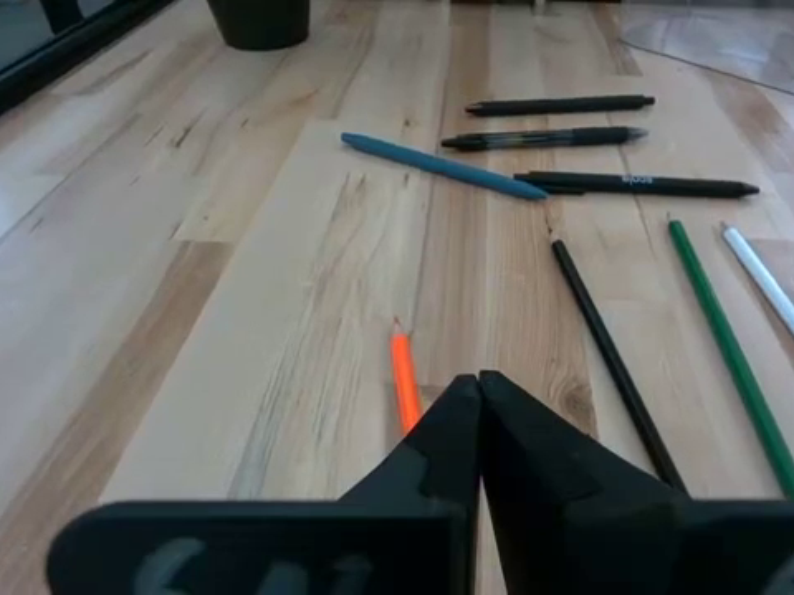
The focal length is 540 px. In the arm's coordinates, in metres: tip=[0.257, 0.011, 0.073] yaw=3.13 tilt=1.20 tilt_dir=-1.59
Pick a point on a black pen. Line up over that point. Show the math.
Black pen: pixel (591, 182)
Going straight down, the gripper lands at: (454, 572)
Error right in the picture ≈ 0.089 m
Error up in the picture ≈ 0.219 m
Picture right, in the arm's axes = (cos(yaw), sin(yaw)) = (cos(3.13), sin(3.13)) = (-1.000, 0.012)
Picture up, in the arm's axes = (-sin(yaw), cos(yaw)) = (-0.012, -1.000)
Move = error right × picture right + error up × picture up = 0.089 × (-1.000, 0.012) + 0.219 × (-0.012, -1.000) = (-0.092, -0.218) m
Goal = tip + move = (0.257, 0.011) + (-0.092, -0.218) = (0.165, -0.207) m
Distance to move = √((-0.092)² + (-0.218)²) = 0.237 m
Lined up before the move (within 0.02 m)? 0.237 ≥ 0.02, so no
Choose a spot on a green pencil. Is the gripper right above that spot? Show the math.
Green pencil: pixel (778, 455)
Going straight down, the gripper lands at: (454, 572)
Error right in the picture ≈ 0.120 m
Error up in the picture ≈ 0.038 m
Picture right, in the arm's axes = (cos(yaw), sin(yaw)) = (cos(3.13), sin(3.13)) = (-1.000, 0.012)
Picture up, in the arm's axes = (-sin(yaw), cos(yaw)) = (-0.012, -1.000)
Move = error right × picture right + error up × picture up = 0.120 × (-1.000, 0.012) + 0.038 × (-0.012, -1.000) = (-0.120, -0.037) m
Goal = tip + move = (0.257, 0.011) + (-0.120, -0.037) = (0.137, -0.026) m
Distance to move = √((-0.120)² + (-0.037)²) = 0.126 m
Lined up (within 0.02 m)? 0.126 ≥ 0.02, so no
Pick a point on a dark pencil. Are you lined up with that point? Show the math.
Dark pencil: pixel (588, 306)
Going straight down, the gripper lands at: (454, 572)
Error right in the picture ≈ 0.066 m
Error up in the picture ≈ 0.115 m
Picture right, in the arm's axes = (cos(yaw), sin(yaw)) = (cos(3.13), sin(3.13)) = (-1.000, 0.012)
Picture up, in the arm's axes = (-sin(yaw), cos(yaw)) = (-0.012, -1.000)
Move = error right × picture right + error up × picture up = 0.066 × (-1.000, 0.012) + 0.115 × (-0.012, -1.000) = (-0.067, -0.114) m
Goal = tip + move = (0.257, 0.011) + (-0.067, -0.114) = (0.190, -0.103) m
Distance to move = √((-0.067)² + (-0.114)²) = 0.132 m
Lined up (within 0.02 m)? 0.132 ≥ 0.02, so no
